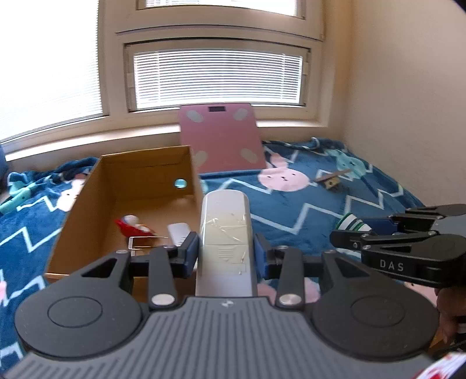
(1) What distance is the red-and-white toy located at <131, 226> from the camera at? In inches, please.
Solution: 14.8 inches.
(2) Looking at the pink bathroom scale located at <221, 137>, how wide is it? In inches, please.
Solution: 10.3 inches.
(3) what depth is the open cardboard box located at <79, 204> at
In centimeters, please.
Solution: 30.2 centimeters.
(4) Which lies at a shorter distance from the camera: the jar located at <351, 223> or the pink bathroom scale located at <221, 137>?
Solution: The jar.
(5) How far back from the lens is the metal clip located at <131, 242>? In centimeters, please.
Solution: 36.8 centimeters.
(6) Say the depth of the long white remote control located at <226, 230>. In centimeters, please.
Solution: 15.0 centimeters.
